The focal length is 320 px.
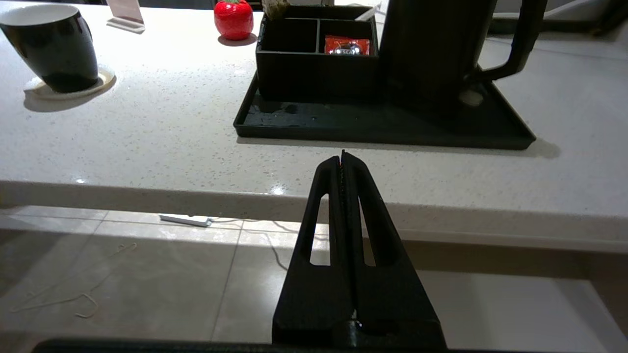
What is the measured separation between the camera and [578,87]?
0.497 meters

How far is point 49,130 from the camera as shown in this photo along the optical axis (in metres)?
0.353

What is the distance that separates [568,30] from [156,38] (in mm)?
833

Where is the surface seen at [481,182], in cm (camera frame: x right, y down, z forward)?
(16.9, 0.3, 32.8)

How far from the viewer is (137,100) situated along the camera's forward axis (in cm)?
40.2

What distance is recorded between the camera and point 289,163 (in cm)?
33.5

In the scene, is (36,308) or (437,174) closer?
(437,174)

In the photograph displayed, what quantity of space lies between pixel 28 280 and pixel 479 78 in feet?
5.024

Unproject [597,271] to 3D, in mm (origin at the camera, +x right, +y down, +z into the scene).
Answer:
(589, 193, 669)

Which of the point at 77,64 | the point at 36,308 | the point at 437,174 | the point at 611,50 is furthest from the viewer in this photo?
the point at 36,308

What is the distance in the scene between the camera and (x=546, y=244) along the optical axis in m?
0.326

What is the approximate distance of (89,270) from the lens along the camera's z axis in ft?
3.897

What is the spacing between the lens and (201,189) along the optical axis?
0.995ft

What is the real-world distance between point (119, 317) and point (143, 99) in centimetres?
99.6

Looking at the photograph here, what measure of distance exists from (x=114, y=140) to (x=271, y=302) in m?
0.897

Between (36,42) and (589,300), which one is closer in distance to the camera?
(36,42)

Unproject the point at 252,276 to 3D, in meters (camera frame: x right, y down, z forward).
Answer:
(-0.234, 0.358, 1.180)

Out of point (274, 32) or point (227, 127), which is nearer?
point (227, 127)

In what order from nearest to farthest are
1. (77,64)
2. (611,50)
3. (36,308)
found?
(77,64)
(611,50)
(36,308)

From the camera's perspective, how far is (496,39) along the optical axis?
64.0cm

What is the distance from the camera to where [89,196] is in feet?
1.014

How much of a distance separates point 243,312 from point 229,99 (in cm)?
88.5

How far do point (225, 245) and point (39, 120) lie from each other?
975 mm
